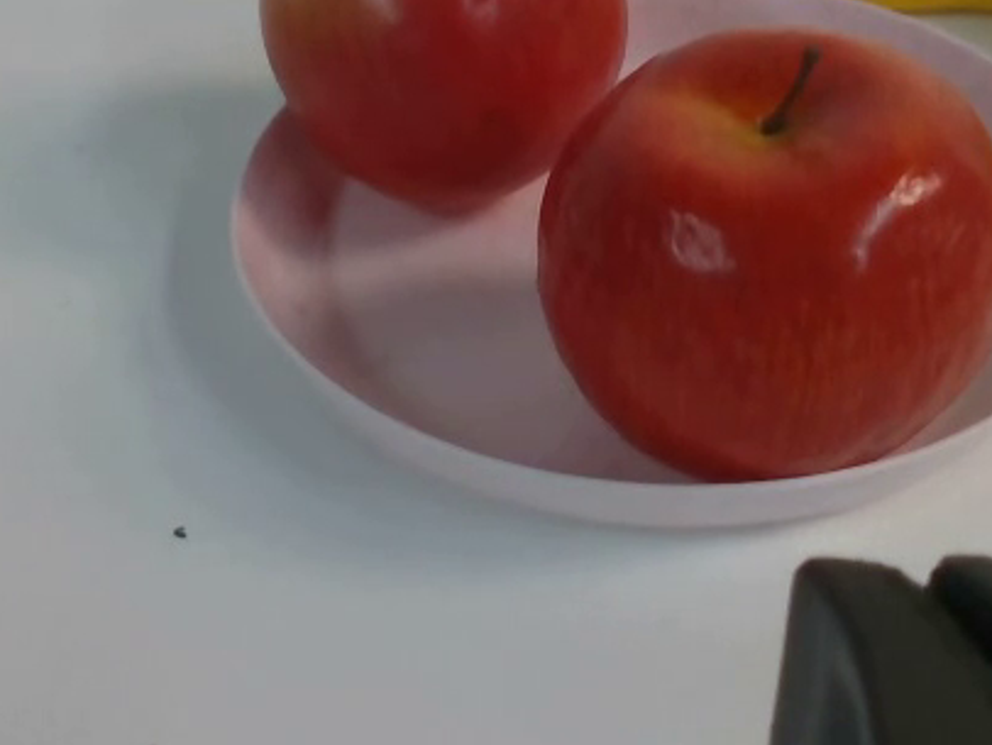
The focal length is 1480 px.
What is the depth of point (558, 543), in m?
0.28
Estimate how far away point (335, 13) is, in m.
0.30
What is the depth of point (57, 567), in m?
0.28
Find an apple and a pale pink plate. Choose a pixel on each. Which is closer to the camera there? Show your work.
Apple: pixel (780, 216), depth ≈ 23.6 cm
Pale pink plate: pixel (406, 313), depth ≈ 32.6 cm
Depths: 23.6 < 32.6
Closer: apple
